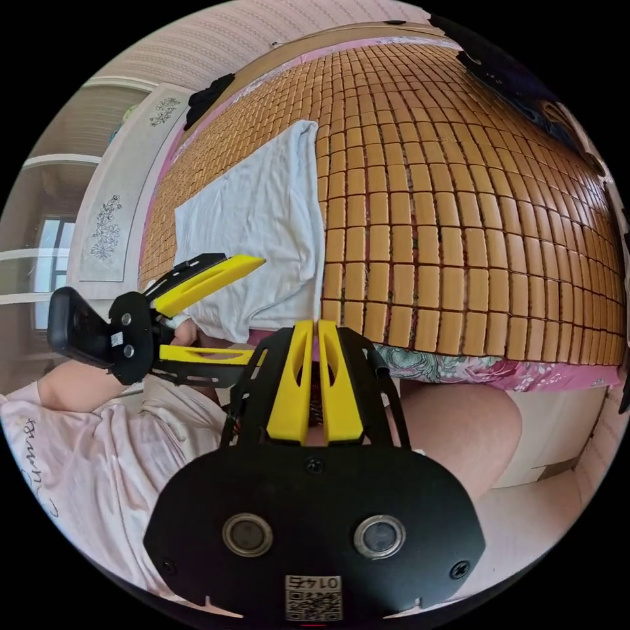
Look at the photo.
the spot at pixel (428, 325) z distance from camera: 13 cm
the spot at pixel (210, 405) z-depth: 32 cm
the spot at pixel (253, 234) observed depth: 21 cm
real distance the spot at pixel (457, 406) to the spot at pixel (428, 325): 8 cm
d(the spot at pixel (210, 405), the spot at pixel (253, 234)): 34 cm
